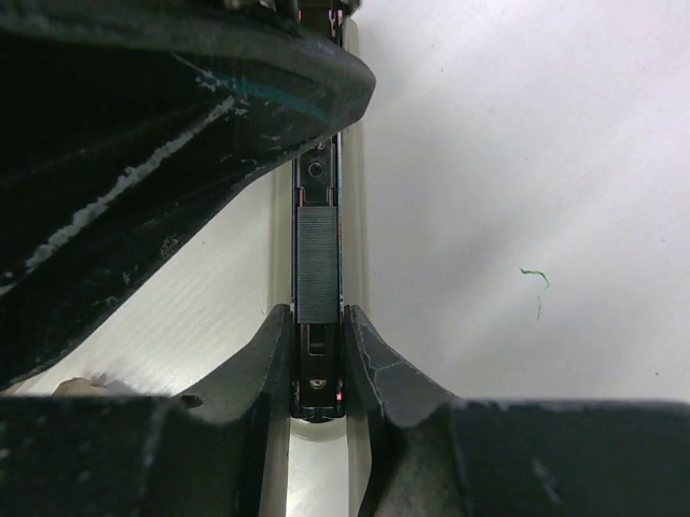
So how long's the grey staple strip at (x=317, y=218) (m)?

approximately 0.033 m

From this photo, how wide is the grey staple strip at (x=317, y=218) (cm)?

approximately 1.2 cm

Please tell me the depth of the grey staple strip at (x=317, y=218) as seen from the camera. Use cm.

approximately 13.5 cm

